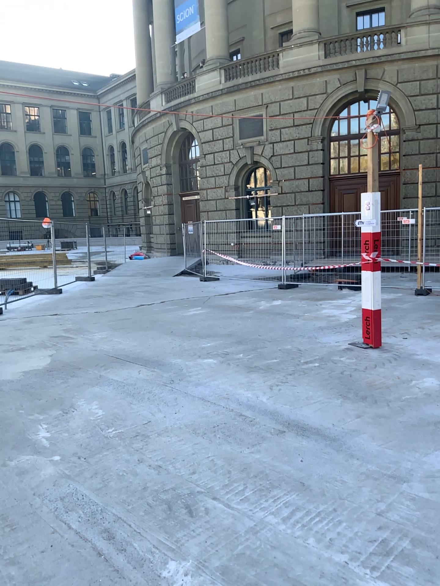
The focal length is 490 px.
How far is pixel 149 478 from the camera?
313 cm

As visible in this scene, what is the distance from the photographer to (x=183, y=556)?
2375 millimetres

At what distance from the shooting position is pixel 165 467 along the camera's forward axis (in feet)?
10.7

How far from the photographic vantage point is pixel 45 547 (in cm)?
246

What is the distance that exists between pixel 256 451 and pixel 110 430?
47.4 inches

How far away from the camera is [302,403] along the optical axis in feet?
14.5

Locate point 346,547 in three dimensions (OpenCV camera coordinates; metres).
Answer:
(0.63, 1.30, 2.43)

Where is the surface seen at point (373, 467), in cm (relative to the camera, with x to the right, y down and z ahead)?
(102, 120, 322)

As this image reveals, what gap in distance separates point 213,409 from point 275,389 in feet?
2.55

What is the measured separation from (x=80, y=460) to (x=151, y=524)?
3.17 ft

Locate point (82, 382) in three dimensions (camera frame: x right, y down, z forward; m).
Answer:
(-1.39, 0.98, 4.97)

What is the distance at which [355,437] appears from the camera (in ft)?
12.1

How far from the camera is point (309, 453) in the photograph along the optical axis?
343cm

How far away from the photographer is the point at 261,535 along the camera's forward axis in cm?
253

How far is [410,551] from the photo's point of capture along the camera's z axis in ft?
7.84
